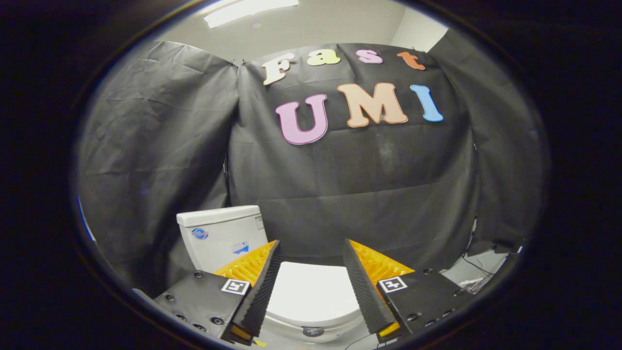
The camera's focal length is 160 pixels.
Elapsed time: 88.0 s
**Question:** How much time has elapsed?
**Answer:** The elapsed time is 88.0 s.

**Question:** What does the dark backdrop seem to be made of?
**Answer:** Black fabric

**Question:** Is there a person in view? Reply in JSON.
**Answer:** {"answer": "no"}

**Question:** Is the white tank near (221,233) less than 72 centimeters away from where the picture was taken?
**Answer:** yes

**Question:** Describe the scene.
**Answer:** A fisheye view shows a gripper with two black and yellow fingers in front of a white toilet-like fixture. Behind it hangs a dark curtain with colorful letters spelling "Fast UMI". A bright light is visible on the ceiling above.

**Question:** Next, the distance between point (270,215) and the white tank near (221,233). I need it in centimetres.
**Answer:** Best guess: 40.7 centimeters.

